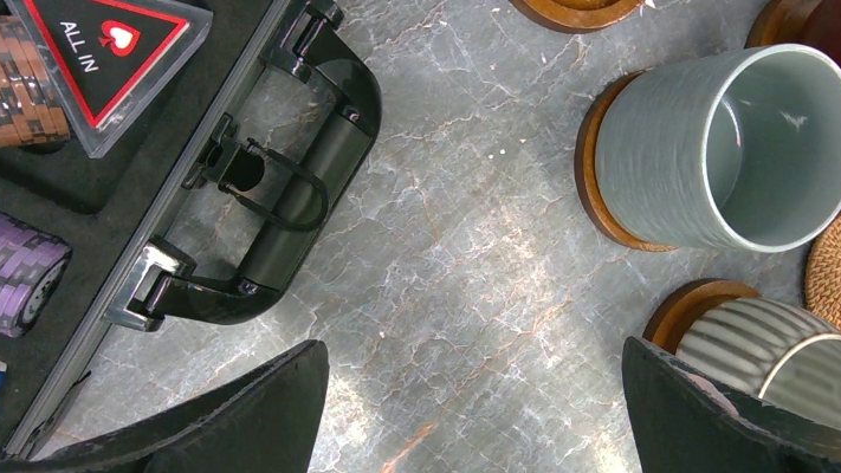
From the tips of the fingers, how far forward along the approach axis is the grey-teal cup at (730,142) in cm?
18.1 cm
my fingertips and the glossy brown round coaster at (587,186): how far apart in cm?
17.6 cm
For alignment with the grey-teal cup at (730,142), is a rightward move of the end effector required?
yes
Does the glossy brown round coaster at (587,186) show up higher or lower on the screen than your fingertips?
higher
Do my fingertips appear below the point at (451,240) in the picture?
yes
